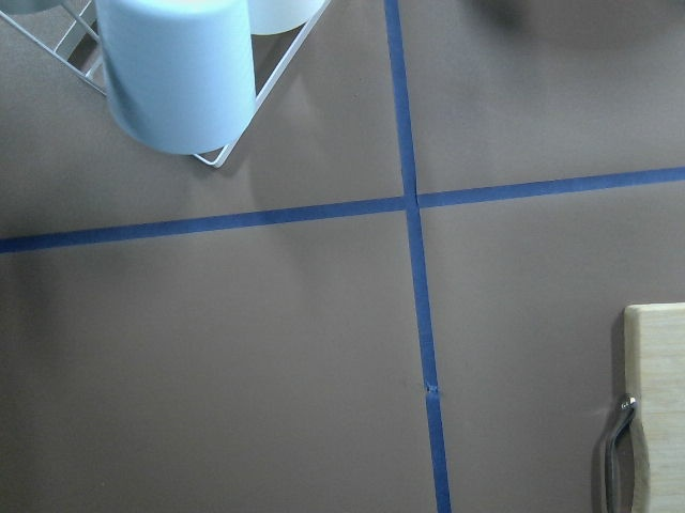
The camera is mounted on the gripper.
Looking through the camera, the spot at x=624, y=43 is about 0.348 meters away.
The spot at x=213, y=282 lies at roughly 0.344 meters from the camera.
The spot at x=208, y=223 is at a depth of 0.343 meters.
